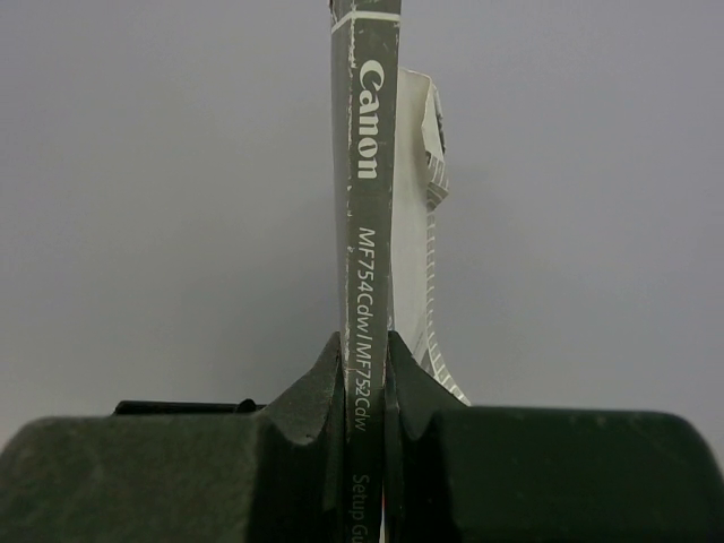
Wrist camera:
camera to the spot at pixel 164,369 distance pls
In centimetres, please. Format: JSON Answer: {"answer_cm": 40.5}
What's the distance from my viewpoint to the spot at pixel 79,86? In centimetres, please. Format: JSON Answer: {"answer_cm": 26.7}
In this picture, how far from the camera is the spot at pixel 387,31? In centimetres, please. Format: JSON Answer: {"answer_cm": 7.7}
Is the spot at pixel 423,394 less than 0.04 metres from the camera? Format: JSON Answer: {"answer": false}
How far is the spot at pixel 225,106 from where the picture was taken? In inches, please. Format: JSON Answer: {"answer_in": 10.8}
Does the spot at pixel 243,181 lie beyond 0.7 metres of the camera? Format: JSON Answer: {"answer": false}
